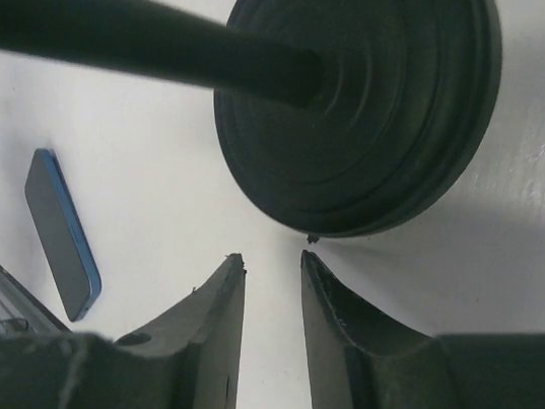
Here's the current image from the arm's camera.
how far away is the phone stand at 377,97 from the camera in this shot around 121mm
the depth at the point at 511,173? around 112mm
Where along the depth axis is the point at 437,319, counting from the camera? around 129mm
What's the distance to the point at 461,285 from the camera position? around 123mm
